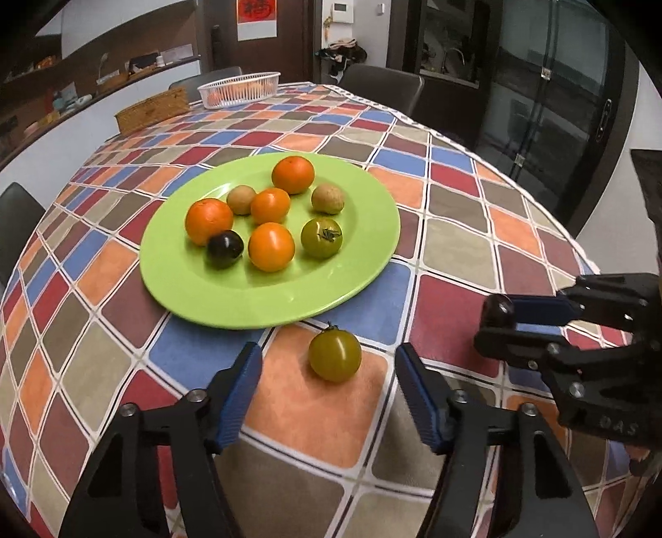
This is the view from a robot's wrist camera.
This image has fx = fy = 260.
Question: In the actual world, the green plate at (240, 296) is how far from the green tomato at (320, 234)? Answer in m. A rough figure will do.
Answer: about 0.06m

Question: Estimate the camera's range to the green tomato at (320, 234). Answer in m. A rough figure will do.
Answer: about 0.16m

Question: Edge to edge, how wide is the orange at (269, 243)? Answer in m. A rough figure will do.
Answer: about 0.03m

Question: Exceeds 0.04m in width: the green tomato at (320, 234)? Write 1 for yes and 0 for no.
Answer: 0

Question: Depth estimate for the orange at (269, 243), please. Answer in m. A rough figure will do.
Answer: about 0.16m

